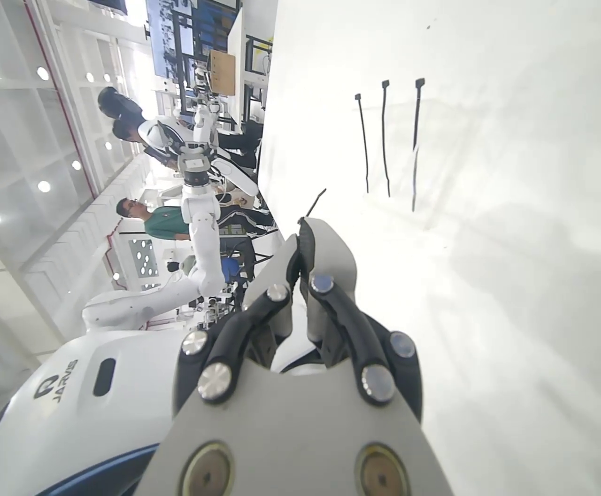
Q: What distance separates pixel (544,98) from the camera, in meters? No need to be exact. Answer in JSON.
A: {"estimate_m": 0.12}
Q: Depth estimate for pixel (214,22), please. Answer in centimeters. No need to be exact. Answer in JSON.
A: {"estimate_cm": 330}
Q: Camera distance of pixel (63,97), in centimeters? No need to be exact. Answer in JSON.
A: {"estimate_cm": 376}
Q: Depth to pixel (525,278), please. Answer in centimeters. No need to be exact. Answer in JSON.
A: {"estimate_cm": 13}
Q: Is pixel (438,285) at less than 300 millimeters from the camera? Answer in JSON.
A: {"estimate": true}
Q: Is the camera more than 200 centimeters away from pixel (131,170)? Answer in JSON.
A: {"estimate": true}
